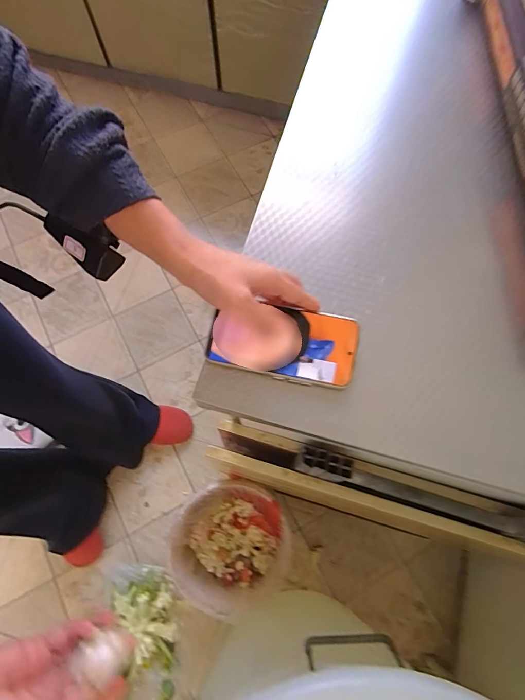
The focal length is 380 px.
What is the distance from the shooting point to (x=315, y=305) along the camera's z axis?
0.39 m

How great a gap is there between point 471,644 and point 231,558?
0.62 m

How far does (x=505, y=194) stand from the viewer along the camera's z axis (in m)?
0.48

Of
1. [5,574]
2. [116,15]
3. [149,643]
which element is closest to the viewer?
[149,643]

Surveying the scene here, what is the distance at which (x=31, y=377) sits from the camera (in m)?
0.57

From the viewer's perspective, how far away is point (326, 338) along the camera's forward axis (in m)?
0.39

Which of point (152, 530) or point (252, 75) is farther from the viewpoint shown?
point (252, 75)

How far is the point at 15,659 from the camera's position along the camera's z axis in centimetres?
27.3

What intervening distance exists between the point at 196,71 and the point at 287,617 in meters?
1.69

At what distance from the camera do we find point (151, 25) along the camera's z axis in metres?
1.21

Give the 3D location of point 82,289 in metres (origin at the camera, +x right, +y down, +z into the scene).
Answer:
(-0.595, -0.202, 1.243)

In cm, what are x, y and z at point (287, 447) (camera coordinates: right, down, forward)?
(4.3, 16.5, 63.6)

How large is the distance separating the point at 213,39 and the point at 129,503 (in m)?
1.45

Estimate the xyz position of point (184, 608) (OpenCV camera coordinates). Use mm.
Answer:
(-201, 662, 963)

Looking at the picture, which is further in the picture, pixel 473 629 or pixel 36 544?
pixel 36 544

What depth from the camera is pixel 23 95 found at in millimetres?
272

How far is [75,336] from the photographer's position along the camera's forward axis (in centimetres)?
118.8

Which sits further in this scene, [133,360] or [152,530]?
[133,360]

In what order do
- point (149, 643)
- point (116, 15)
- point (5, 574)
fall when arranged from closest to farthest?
1. point (149, 643)
2. point (5, 574)
3. point (116, 15)

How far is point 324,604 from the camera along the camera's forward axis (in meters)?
0.96

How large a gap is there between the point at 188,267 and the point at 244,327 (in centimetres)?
9.9

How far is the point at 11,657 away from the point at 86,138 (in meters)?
0.39

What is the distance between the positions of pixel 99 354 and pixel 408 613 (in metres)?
1.14
